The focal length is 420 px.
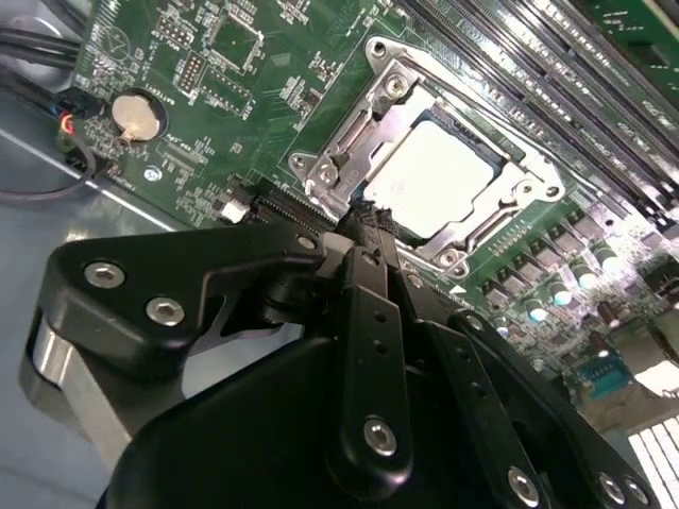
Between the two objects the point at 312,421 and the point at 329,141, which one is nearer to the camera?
the point at 312,421

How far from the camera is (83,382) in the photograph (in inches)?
2.66

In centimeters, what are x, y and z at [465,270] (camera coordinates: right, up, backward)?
(6.2, -0.8, -20.7)

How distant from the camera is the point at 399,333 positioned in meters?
0.091

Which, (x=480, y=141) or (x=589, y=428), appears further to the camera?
(x=480, y=141)

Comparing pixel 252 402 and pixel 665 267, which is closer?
pixel 252 402

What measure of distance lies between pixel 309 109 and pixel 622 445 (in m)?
0.225

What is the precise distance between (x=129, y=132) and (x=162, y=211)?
0.042 meters

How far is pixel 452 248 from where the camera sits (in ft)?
0.642

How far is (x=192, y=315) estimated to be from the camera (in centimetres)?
7.3

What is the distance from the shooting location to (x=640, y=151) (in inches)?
6.42

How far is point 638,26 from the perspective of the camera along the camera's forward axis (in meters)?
0.123

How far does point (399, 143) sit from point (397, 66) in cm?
2.8

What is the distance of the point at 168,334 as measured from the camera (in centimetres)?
6.7

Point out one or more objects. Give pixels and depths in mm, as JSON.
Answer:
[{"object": "cpu cover", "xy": [509, 206], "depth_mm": 180}]

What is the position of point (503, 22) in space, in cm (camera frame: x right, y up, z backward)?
(5.6, 7.9, -14.3)

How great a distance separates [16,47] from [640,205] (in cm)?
26.9

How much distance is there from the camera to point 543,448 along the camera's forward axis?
0.091 metres
